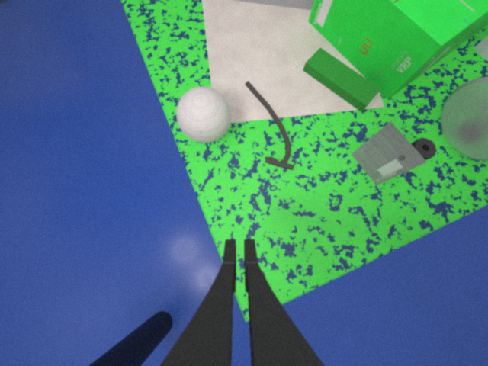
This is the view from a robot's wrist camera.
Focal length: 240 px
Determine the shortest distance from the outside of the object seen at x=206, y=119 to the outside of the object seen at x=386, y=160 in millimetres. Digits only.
140

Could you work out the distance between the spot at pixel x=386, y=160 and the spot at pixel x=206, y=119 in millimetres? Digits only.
178

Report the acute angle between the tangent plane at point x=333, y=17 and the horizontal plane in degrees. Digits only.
90

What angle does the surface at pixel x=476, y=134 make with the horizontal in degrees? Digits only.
90

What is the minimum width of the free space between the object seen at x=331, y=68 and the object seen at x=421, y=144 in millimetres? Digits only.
67

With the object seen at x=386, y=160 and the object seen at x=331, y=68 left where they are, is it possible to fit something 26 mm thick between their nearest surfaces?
yes

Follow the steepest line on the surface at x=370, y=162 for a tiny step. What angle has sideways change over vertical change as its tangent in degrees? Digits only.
0

